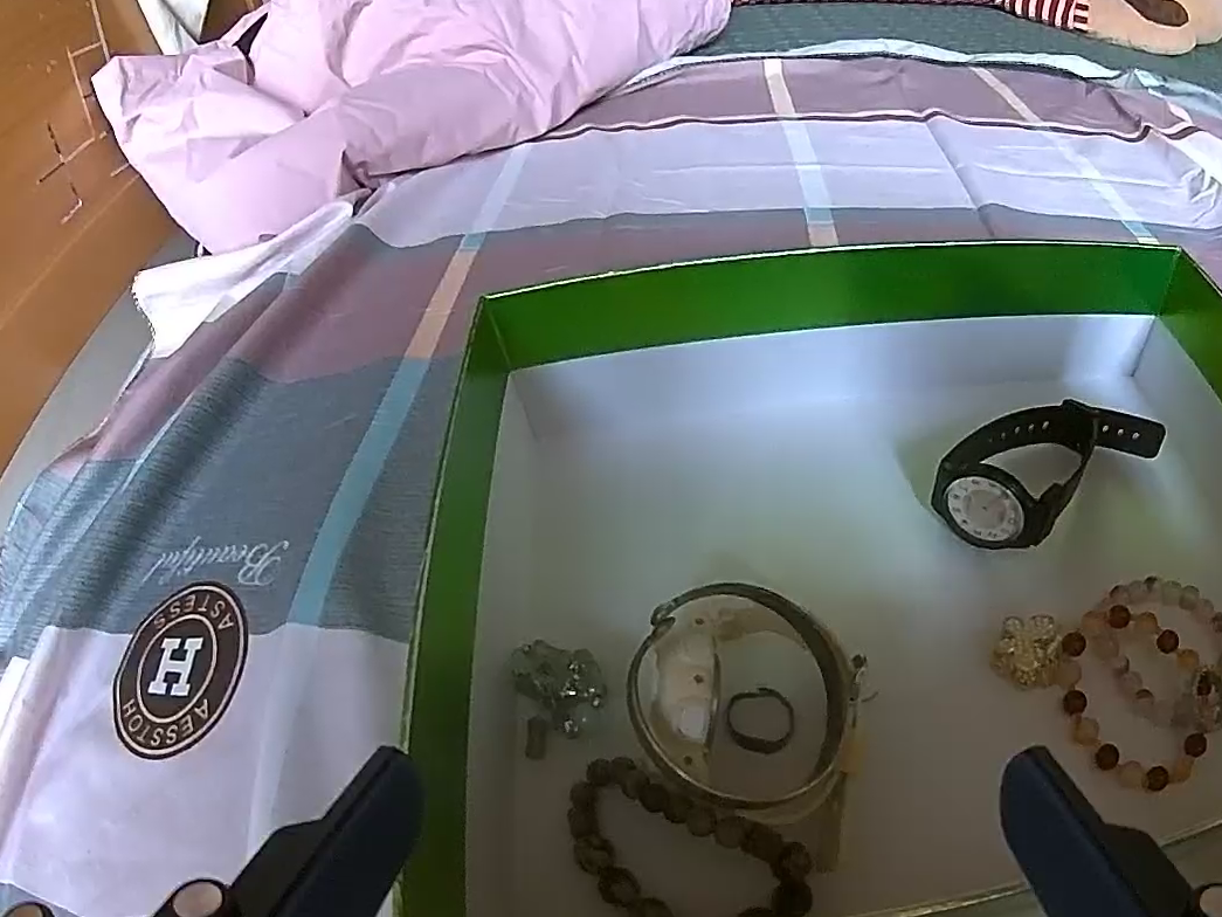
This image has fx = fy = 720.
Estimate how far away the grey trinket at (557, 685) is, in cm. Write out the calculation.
Actual size ≈ 2.9 cm
Edge pixels: (551, 645), (567, 738)
Apparent size = √((567 − 551)² + (738 − 645)²) = 94 px
Depth = focal length × actual size ÷ apparent size = 720 × 2.9 ÷ 94 = 22.2 cm
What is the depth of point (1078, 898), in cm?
7.5
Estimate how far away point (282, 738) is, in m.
0.216
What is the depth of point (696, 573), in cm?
24.3
